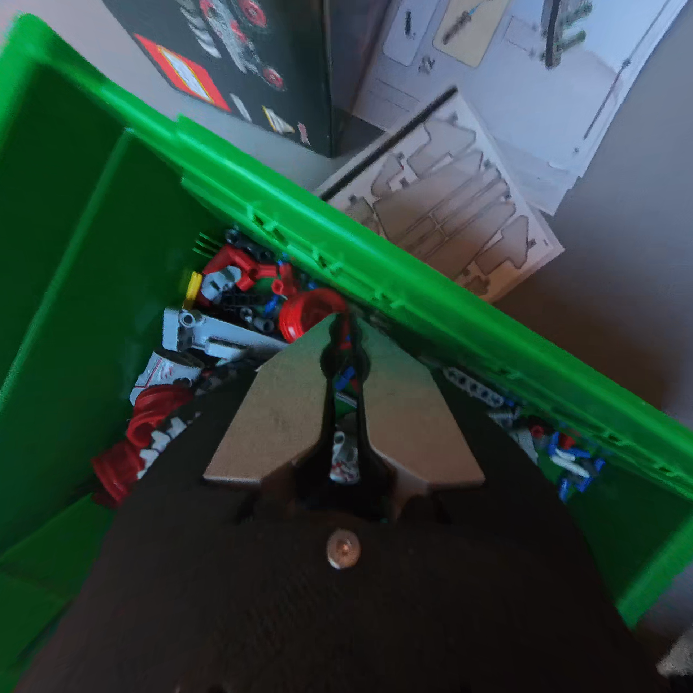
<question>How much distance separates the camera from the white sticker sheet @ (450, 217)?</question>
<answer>around 162 mm</answer>
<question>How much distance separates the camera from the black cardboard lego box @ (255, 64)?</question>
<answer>around 104 mm</answer>
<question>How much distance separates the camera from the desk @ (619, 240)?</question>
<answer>around 164 mm</answer>
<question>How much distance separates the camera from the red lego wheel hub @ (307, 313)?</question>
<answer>around 139 mm</answer>
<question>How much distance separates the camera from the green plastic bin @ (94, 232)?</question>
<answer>around 93 mm</answer>
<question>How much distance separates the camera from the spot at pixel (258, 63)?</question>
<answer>around 104 mm</answer>
